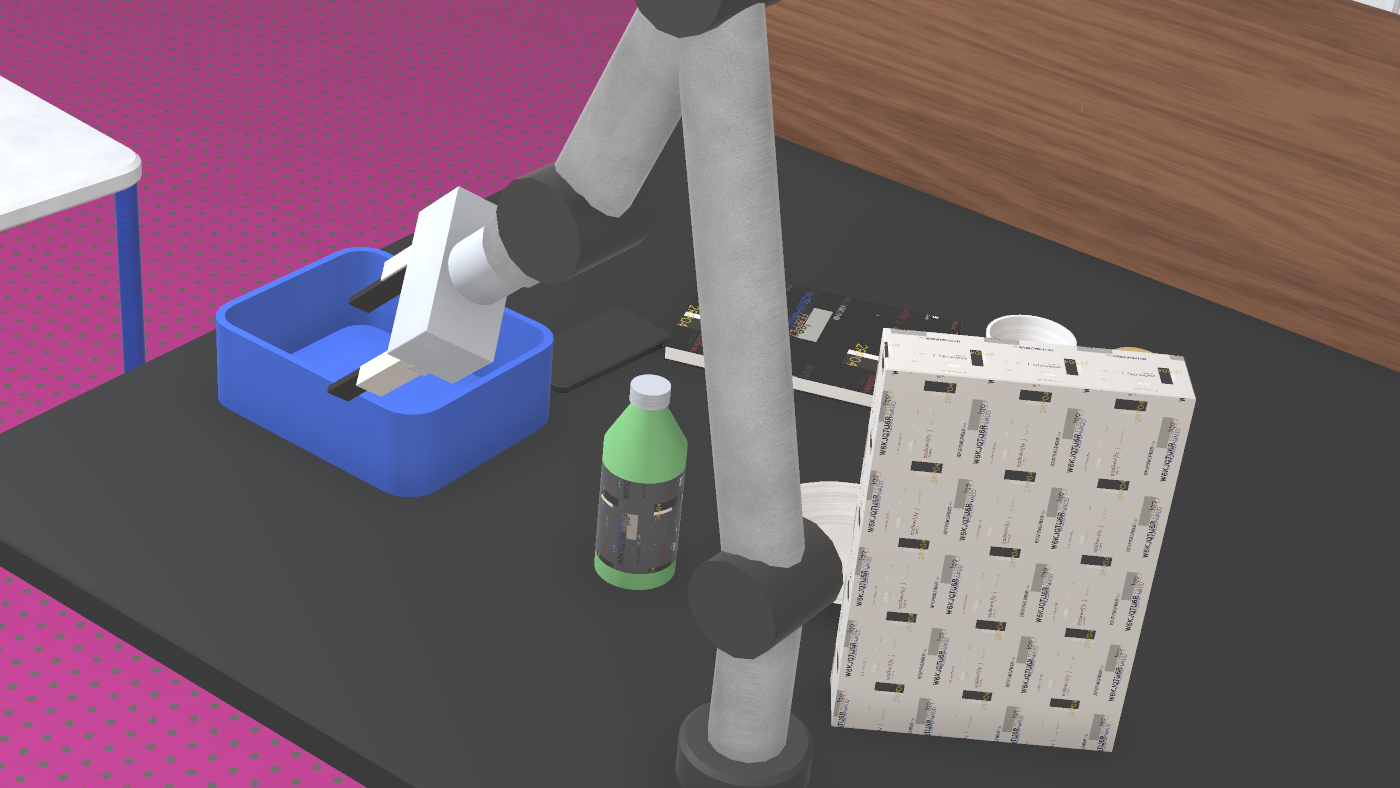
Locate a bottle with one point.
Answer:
(641, 490)

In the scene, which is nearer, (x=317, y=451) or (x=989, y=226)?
(x=317, y=451)

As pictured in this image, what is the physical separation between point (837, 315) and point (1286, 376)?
42.2cm

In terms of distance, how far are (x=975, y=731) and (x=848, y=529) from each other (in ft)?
0.847

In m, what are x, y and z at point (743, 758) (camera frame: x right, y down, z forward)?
(0.029, 0.244, 1.498)

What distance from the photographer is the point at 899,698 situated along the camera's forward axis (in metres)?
1.578

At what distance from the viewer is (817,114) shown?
2395mm

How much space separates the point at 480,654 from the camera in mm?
1628

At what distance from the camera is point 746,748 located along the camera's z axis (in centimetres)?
149.3

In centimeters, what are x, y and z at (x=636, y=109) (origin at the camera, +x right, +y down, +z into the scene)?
(-3.8, -16.9, 133.3)

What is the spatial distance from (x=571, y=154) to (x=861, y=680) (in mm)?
443

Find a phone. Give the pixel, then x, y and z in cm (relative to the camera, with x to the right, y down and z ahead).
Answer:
[601, 348], at (-8.8, -4.1, 200.1)

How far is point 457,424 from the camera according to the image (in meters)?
1.790

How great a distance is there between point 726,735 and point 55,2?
314.5cm

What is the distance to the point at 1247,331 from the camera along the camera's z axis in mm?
2153

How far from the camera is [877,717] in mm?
1587

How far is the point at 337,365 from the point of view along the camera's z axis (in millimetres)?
1947

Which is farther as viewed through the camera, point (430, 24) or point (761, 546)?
point (430, 24)

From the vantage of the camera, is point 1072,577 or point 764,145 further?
point 1072,577
